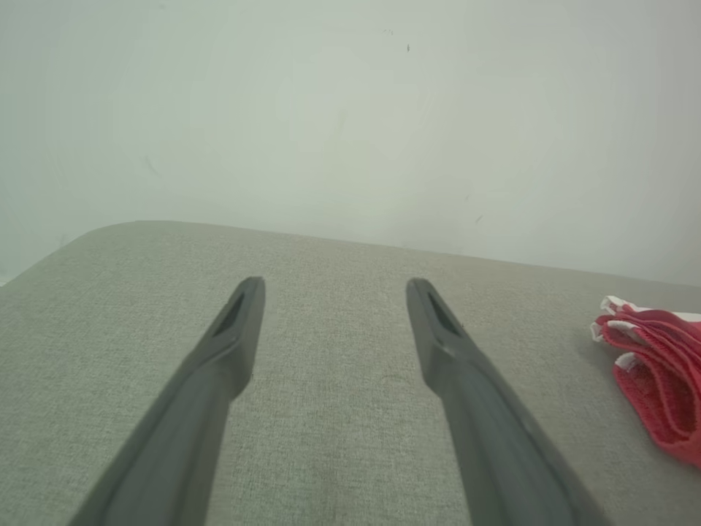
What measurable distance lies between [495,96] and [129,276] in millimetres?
569

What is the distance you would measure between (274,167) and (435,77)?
28.8 centimetres

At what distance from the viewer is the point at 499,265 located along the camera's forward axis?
465 millimetres

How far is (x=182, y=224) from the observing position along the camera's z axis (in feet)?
1.526

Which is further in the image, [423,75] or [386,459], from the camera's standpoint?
[423,75]

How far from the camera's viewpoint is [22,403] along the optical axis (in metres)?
0.200

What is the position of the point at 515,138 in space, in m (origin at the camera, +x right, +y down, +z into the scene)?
(0.267, -0.201, 0.600)

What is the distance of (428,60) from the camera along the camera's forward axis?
547 millimetres

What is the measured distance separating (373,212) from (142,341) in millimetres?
461

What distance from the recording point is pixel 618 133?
1.974 ft

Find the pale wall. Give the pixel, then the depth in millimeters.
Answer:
(323, 109), 569 millimeters

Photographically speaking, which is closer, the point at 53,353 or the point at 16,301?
the point at 53,353

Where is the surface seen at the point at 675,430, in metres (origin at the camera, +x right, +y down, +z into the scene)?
(0.212, 0.109, 0.232)

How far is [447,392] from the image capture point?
8.2 cm

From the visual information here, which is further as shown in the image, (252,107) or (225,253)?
(252,107)

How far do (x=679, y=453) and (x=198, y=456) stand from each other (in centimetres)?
30.2

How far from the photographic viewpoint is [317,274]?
369 mm

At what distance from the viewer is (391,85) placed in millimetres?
559
